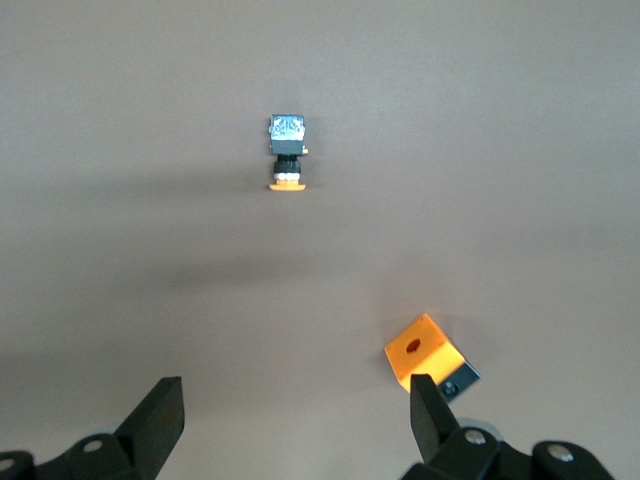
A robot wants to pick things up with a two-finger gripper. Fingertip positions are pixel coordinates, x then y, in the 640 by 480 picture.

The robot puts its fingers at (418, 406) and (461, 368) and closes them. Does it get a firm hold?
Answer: No

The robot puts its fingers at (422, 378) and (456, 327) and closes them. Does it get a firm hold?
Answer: Yes

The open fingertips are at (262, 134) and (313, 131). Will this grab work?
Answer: Yes

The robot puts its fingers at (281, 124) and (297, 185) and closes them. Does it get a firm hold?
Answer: No

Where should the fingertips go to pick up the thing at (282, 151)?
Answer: [[263, 151], [316, 152]]

